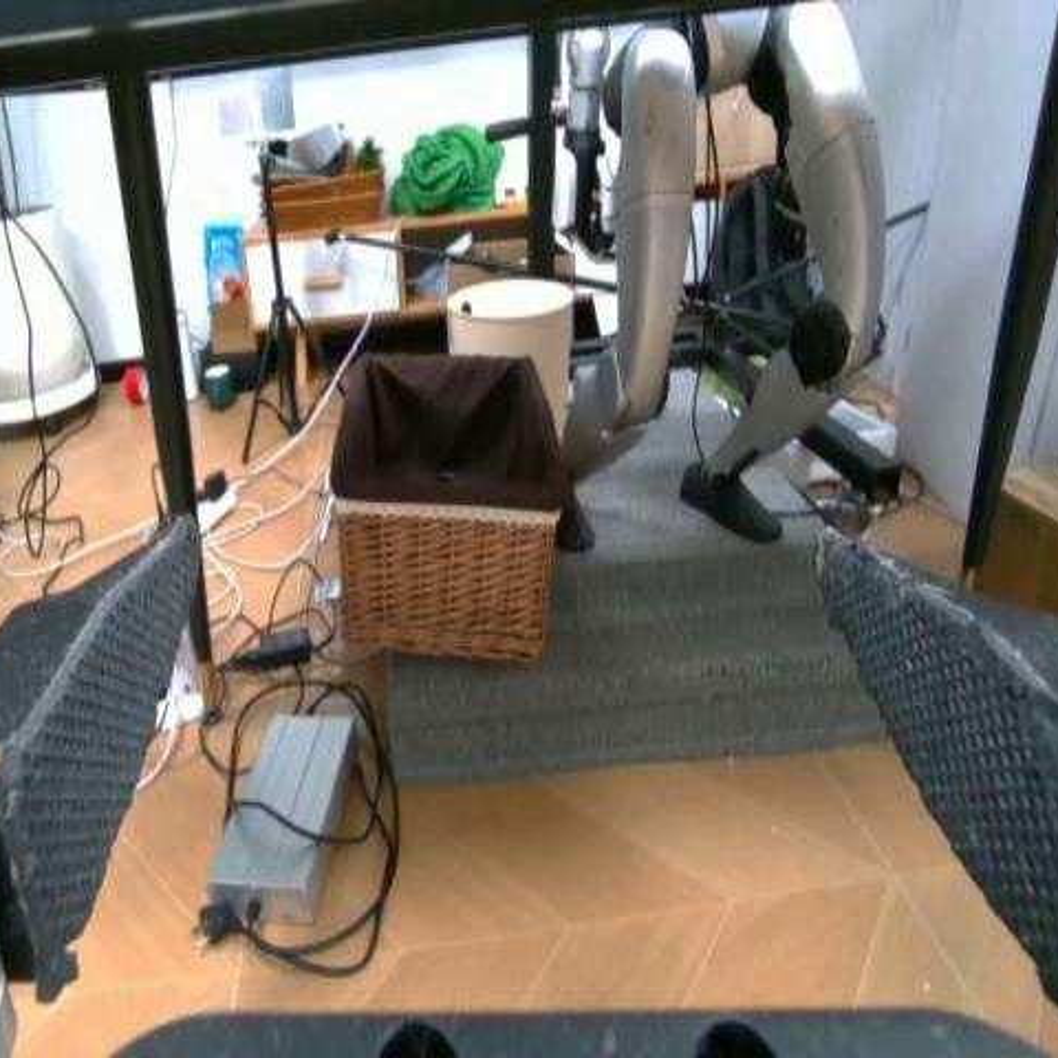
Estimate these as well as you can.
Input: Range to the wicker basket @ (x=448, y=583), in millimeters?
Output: Roughly 999mm
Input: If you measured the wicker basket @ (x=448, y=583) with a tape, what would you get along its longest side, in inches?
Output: Roughly 11.3in
